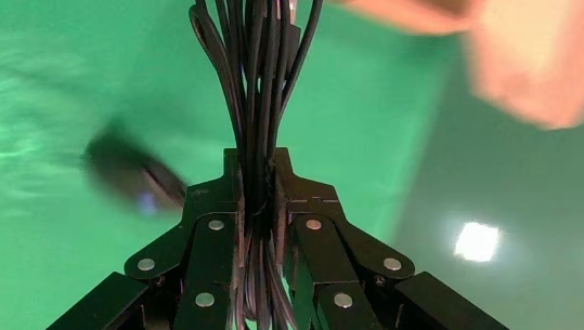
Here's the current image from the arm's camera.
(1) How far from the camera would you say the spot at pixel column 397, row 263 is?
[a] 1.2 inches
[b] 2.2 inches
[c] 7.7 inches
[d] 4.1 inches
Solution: d
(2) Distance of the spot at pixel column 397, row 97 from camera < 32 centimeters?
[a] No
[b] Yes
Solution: a
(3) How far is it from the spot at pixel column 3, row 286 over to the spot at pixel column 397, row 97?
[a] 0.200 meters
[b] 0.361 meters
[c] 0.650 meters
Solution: b
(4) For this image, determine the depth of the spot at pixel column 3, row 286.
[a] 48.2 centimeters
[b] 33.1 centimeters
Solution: b
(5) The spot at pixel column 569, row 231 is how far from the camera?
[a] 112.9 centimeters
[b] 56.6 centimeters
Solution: b
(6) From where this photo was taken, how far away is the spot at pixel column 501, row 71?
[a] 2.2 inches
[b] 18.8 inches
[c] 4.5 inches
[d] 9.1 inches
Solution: b
